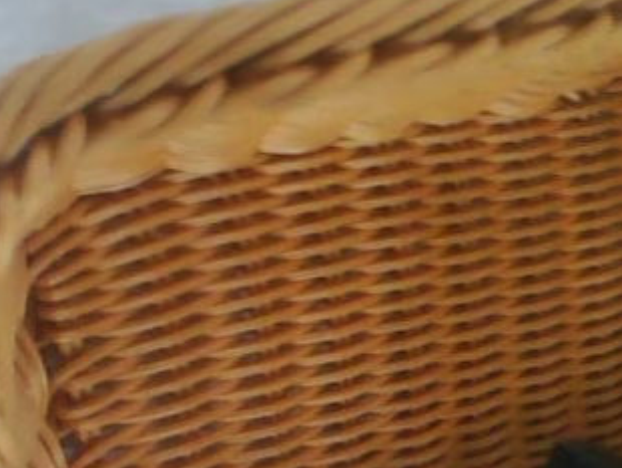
Tell me how far into the scene the basket @ 7,452 sits, measured from the camera.
Answer: Approx. 12.7 cm
Identify whichever of the point at 303,326 and the point at 584,434 lies farther from the camera.
Answer: The point at 584,434
Does the gap between the lens and the point at 251,342 exceed 35 cm?
Answer: No
Could you work out the distance between the point at 237,254 and the basket @ 7,452?
Answer: Approx. 11.0 cm
Using depth, how far is the point at 157,394 from the point at 303,326?
Answer: Approx. 4.0 cm
